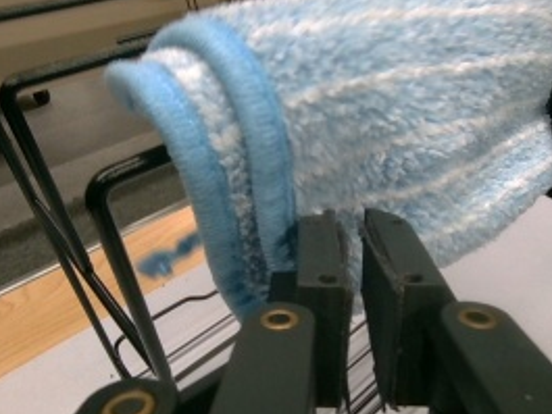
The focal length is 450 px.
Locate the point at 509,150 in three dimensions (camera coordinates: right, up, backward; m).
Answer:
(0.077, 0.019, -0.144)

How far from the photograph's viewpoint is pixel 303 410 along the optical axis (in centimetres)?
5.2

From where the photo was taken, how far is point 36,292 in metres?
0.418

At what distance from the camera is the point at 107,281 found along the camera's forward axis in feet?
1.394

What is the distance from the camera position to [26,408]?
318 mm

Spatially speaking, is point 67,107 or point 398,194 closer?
point 398,194

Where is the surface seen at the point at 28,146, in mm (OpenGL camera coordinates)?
(-68, 17, -130)

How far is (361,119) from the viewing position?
0.325 feet

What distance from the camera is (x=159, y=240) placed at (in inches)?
18.48

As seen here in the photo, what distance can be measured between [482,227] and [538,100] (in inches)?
2.10

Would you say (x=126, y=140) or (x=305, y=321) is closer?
(x=305, y=321)

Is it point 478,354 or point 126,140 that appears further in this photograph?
point 126,140

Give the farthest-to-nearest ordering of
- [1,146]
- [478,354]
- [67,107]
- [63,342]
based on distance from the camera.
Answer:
[67,107] → [63,342] → [1,146] → [478,354]

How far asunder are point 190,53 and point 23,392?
0.331 metres

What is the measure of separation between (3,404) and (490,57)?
365mm

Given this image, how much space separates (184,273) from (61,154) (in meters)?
1.368

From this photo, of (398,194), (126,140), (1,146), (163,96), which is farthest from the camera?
(126,140)

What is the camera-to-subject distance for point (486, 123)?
13.2cm

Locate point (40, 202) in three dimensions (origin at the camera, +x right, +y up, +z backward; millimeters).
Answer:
(-97, 2, -192)

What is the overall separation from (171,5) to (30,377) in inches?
50.93

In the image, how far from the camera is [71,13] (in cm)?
124.0

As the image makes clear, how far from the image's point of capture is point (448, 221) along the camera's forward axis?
0.125m

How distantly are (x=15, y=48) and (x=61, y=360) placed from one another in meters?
1.116
